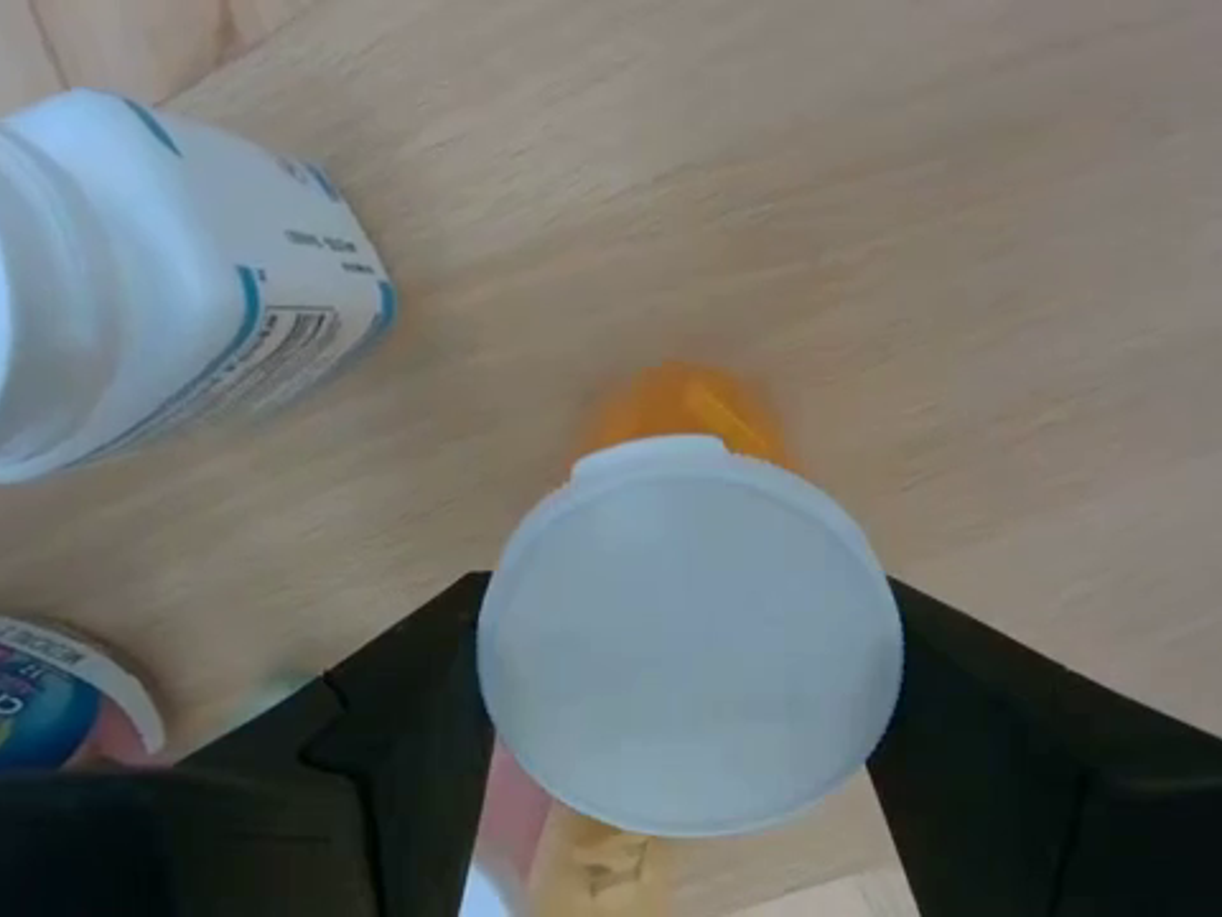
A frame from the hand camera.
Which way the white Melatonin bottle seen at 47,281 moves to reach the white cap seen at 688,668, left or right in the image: right.
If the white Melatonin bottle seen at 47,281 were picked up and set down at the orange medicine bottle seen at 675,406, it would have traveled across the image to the right.
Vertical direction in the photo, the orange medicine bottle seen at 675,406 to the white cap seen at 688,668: down.
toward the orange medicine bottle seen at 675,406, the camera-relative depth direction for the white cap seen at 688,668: farther
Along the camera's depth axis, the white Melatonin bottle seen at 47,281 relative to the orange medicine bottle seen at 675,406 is closer.
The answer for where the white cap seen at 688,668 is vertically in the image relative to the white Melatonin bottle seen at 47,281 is down.
